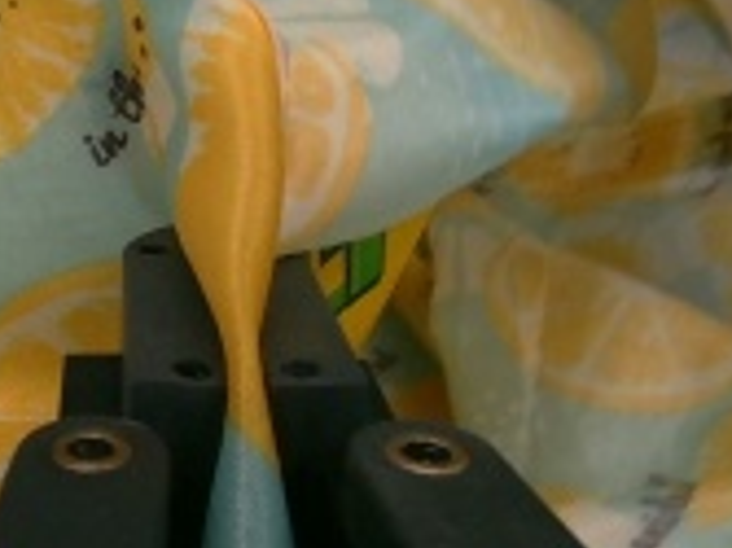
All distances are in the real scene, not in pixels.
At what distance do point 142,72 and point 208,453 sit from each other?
1.85 inches

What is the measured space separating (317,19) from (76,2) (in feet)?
0.099

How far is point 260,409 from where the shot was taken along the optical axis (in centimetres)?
8.6

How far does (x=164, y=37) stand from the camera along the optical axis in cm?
10.0

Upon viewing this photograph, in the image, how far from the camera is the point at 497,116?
0.133m

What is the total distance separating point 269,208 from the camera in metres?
0.096

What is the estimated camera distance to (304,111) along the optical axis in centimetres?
11.1

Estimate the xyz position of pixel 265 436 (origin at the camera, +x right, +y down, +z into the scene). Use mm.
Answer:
(-9, 14, 84)

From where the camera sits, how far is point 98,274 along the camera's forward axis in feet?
0.405

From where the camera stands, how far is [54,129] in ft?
0.389

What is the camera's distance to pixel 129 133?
0.118 m

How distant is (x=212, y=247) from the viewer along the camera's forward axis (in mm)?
94

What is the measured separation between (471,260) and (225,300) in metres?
0.107

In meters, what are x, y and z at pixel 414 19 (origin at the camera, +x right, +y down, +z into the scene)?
(0.006, -0.033, 0.130)

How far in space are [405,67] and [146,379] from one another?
0.196 ft

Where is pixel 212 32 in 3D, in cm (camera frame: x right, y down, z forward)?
(-1.6, -2.5, 9.7)
